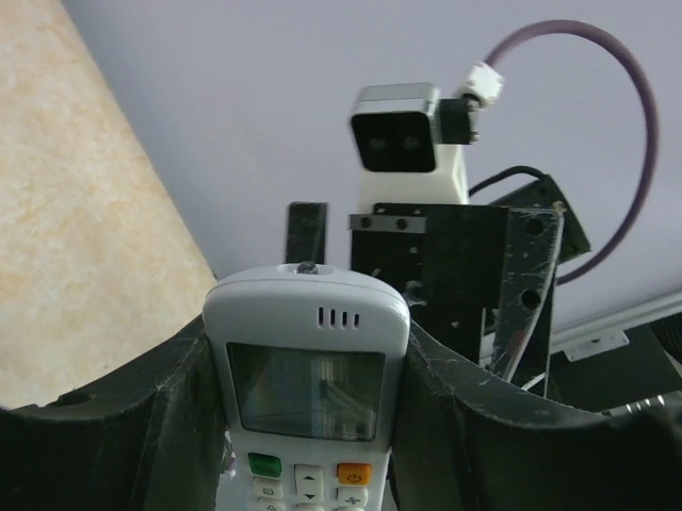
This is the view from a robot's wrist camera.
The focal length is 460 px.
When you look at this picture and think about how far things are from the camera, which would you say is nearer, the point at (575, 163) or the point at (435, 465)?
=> It's the point at (435, 465).
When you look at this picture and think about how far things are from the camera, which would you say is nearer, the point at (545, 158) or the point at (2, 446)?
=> It's the point at (2, 446).
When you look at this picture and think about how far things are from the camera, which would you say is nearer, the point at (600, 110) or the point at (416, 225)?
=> It's the point at (416, 225).
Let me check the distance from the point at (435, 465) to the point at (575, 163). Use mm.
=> My estimate is 799 millimetres.
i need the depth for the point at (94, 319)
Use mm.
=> Approximately 530 millimetres.
